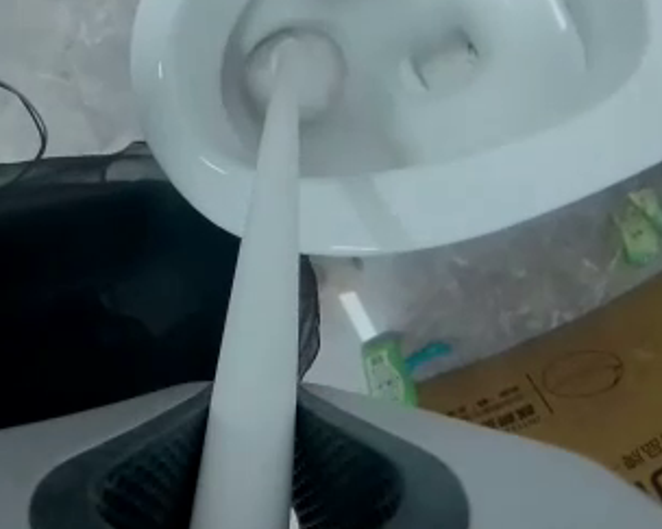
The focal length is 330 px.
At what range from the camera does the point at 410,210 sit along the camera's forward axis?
20.8 cm

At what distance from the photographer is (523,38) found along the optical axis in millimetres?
311

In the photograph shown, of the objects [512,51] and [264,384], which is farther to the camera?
[512,51]

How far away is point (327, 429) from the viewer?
0.263ft

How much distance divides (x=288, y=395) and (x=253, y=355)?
0.015m

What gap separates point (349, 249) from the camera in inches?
8.64

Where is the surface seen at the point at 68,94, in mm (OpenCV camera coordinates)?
(-717, -467, 654)

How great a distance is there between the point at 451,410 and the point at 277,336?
569mm

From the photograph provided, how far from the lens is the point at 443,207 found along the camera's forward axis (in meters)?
0.205

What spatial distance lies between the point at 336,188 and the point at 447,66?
1.145 ft

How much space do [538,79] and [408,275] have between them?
1.330ft

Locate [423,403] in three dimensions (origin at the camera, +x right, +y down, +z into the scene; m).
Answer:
(0.177, 0.259, 0.616)

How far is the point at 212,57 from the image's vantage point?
24.8cm

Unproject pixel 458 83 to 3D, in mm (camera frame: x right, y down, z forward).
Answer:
(188, -244, 421)

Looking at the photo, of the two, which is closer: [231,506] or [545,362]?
[231,506]

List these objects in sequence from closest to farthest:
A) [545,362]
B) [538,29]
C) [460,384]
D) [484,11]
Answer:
1. [538,29]
2. [484,11]
3. [545,362]
4. [460,384]

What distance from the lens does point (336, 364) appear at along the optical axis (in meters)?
0.713

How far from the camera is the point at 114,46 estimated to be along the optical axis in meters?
0.608

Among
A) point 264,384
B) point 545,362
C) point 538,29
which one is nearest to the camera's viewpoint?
point 264,384

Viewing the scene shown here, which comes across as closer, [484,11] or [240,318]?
[240,318]

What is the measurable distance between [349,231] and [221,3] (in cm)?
22.5

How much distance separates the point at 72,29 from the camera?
1.971 feet

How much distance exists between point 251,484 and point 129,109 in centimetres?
85.7
